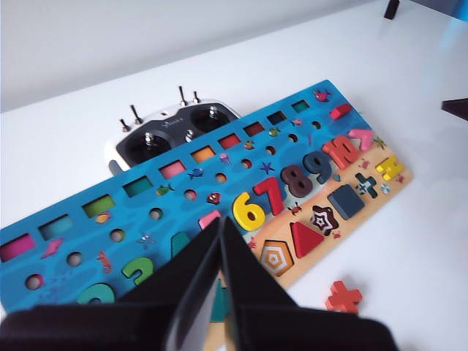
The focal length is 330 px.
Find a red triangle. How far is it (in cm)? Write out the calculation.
Pixel: (306, 239)
Edge pixels: (293, 241), (321, 234)
Size in the image = √((321 − 293)² + (241 − 234)²) = 29 px
Physical size ≈ 3.4 cm
Distance from the camera = focal length × physical size ÷ size in the image = 330 × 3.4 ÷ 29 = 38.7 cm
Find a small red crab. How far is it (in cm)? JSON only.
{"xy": [295, 210], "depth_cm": 38.9}
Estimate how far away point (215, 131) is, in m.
0.403
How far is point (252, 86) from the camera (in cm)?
58.7
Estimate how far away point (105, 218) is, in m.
0.321
